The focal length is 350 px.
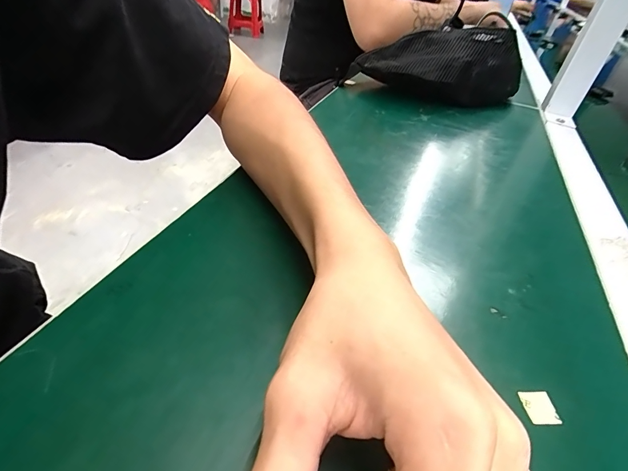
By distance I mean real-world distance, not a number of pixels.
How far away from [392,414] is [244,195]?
0.726ft

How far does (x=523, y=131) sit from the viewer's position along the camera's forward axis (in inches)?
18.40

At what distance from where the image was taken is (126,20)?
8.97 inches

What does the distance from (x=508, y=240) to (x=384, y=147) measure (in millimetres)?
165

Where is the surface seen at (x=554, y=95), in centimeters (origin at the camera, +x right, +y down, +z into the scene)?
(33.6, -19.6, 49.3)

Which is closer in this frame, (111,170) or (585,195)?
(585,195)

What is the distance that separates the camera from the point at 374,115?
459 mm

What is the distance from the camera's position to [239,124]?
0.296 metres

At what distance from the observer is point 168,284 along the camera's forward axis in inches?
8.30

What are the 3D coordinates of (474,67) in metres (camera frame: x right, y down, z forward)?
(0.219, -0.229, 0.481)

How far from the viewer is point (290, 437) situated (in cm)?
11.1

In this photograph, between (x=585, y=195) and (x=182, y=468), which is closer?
(x=182, y=468)

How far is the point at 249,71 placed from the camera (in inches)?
12.65

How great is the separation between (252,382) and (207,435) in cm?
2.9

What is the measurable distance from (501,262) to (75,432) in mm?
266

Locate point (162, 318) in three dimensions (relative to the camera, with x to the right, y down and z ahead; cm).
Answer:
(-8.2, 4.5, 19.2)

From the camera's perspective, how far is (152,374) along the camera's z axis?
16.6cm

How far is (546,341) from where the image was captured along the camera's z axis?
204mm

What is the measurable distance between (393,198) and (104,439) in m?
0.254

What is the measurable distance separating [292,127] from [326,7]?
2.466 feet

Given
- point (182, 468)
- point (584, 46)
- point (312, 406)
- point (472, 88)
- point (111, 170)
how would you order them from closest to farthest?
point (312, 406)
point (182, 468)
point (584, 46)
point (472, 88)
point (111, 170)

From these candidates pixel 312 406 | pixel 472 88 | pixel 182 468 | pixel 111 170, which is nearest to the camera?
pixel 312 406

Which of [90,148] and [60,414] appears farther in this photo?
[90,148]
